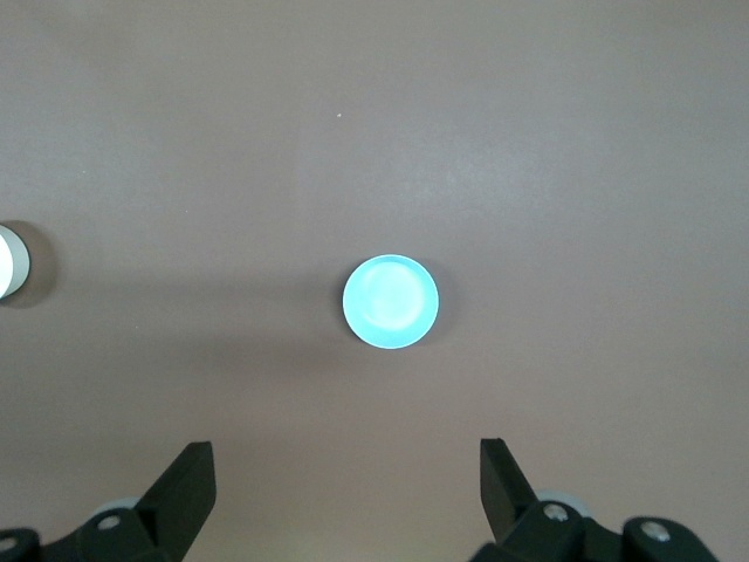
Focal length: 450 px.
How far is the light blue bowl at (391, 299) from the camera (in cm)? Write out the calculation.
Actual span ≈ 12.3 cm
Edge pixels: (343, 302), (438, 302)
Span in the image = 438 - 343 = 95 px
Depth = focal length · actual span / span in the image = 450 · 12.3 / 95 = 58.3 cm
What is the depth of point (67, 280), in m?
0.622
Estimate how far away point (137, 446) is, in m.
0.653
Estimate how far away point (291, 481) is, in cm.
65.7
